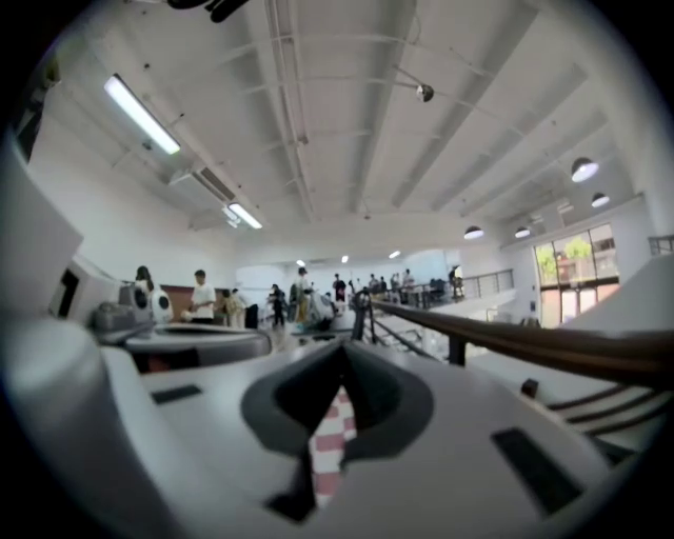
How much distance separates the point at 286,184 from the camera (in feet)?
10.52

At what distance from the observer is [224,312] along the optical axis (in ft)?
11.48

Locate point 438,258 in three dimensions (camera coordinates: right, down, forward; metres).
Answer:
(3.652, -0.255, 5.413)

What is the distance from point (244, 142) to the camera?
194.9cm

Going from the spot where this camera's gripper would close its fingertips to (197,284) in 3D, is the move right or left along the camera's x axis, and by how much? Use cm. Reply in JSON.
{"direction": "left", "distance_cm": 271.7}

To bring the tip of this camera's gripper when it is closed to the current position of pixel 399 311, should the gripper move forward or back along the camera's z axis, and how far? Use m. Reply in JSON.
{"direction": "forward", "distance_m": 0.853}

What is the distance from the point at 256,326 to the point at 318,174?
438.8cm

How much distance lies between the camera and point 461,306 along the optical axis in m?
4.80

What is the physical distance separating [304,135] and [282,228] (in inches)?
133.81

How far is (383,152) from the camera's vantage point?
2.57 m

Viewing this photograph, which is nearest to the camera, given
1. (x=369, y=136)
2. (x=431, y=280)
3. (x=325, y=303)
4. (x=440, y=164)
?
(x=325, y=303)

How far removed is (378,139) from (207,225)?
438.4cm

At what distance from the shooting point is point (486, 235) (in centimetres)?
483.8

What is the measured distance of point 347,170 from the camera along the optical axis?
3227 millimetres

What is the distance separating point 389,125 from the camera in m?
1.97

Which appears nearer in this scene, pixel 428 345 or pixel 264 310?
pixel 428 345

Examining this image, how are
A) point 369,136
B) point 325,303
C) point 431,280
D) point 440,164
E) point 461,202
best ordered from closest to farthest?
point 325,303 → point 369,136 → point 440,164 → point 461,202 → point 431,280

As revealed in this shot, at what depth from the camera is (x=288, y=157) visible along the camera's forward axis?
2358 millimetres

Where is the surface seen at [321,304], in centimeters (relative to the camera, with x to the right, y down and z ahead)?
(-26.3, 51.6, 200.4)

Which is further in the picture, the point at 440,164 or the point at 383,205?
the point at 383,205

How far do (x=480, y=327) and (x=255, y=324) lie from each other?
4.95m

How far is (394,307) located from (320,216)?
461.4 cm

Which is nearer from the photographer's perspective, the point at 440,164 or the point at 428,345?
the point at 440,164

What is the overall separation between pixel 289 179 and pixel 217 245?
3.08m

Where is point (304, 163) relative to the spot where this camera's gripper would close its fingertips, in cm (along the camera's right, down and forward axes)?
(-69.0, -196.3, 251.5)

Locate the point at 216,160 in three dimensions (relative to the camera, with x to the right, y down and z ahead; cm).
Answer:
(-227.1, -189.7, 208.4)

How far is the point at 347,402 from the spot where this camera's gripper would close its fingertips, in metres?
0.60
